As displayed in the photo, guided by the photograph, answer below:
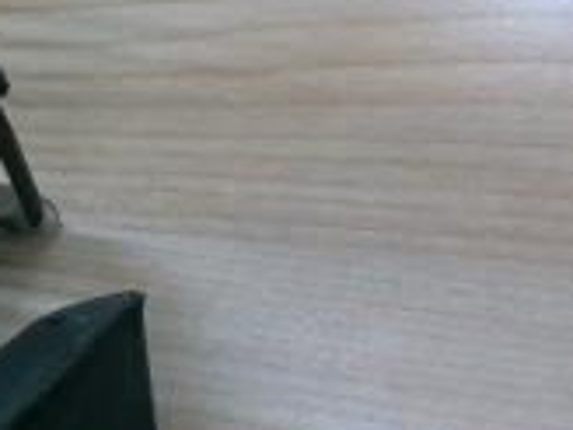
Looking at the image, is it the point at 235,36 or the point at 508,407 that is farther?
the point at 235,36

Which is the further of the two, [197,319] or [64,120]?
[64,120]

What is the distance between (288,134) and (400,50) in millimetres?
25

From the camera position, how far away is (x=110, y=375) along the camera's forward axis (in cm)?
8.0

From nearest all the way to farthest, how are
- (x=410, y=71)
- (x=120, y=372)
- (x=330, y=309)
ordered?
(x=120, y=372) < (x=330, y=309) < (x=410, y=71)

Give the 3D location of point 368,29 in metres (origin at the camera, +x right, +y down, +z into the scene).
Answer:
(0.015, -0.032, 0.134)

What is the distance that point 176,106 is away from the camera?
0.13 meters

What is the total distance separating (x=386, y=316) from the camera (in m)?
0.10

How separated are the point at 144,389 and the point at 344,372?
27 mm

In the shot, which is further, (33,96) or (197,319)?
(33,96)

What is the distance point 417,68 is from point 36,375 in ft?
0.27

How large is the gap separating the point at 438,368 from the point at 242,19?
0.07m

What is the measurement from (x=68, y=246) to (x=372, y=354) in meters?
0.05

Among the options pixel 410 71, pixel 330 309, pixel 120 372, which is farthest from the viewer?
pixel 410 71

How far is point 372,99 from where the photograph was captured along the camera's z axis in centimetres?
12.6

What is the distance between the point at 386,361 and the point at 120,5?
0.274ft

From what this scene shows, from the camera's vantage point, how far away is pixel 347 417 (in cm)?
9.8

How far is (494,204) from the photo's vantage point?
0.365 feet

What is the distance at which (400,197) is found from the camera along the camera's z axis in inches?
4.51

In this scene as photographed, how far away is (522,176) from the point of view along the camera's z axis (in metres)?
0.11

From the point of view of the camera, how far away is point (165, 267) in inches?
4.51

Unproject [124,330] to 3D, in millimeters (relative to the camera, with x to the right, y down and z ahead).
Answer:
(-17, 12, 84)

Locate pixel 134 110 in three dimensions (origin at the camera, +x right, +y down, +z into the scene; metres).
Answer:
(-0.024, -0.017, 0.132)
